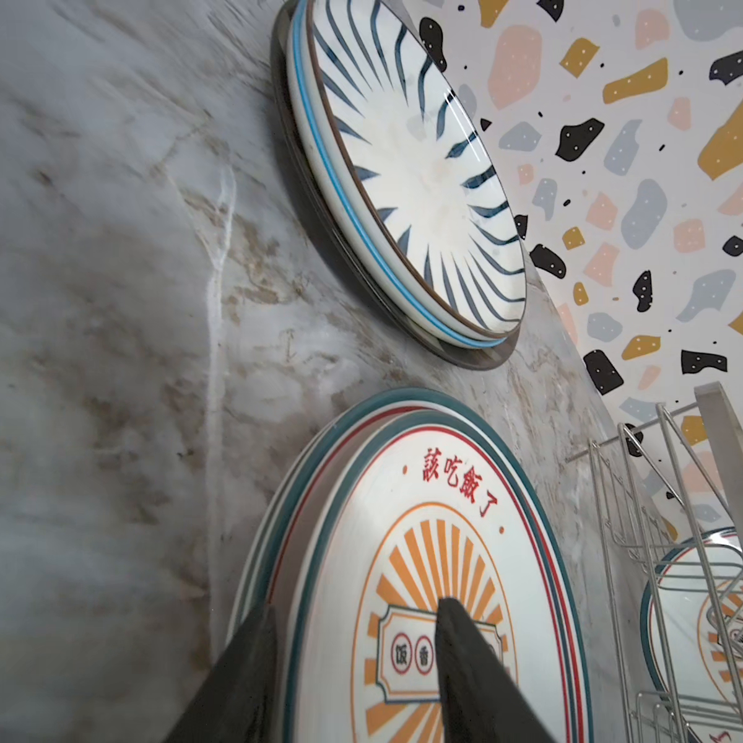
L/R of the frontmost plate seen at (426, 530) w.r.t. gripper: Right
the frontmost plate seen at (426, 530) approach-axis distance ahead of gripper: 0.06 meters
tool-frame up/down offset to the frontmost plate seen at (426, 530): Down: 0.03 meters
